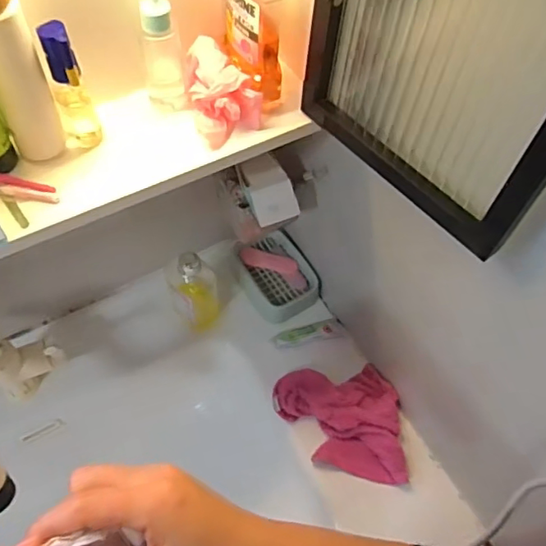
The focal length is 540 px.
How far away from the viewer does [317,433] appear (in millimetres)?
678

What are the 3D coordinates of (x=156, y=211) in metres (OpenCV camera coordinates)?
(-0.186, -0.099, 0.848)

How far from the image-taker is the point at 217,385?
0.725 metres

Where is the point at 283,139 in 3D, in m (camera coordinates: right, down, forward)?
(0.009, -0.116, 0.463)

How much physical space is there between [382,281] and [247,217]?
17.4cm

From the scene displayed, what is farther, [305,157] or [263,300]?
[263,300]

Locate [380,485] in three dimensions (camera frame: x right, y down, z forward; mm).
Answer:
(126, 250, 649)

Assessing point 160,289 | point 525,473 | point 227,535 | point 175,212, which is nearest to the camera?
point 227,535

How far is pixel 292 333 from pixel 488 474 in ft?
0.919

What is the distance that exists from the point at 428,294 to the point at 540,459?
6.79 inches

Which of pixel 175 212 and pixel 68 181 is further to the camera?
pixel 175 212

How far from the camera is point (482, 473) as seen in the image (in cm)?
58.5

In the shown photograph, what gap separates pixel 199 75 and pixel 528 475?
465mm

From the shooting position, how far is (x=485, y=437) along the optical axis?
555 millimetres

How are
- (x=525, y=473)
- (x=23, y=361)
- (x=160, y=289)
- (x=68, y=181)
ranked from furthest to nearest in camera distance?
(x=160, y=289)
(x=23, y=361)
(x=525, y=473)
(x=68, y=181)

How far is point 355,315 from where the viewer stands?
706 millimetres

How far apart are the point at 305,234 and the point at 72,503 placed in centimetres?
52.3

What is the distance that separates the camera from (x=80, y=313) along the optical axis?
728mm

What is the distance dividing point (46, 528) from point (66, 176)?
25.9 cm

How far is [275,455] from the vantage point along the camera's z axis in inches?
27.25

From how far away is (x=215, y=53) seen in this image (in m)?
0.433

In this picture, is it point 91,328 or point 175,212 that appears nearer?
point 91,328

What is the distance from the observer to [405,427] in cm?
68.5
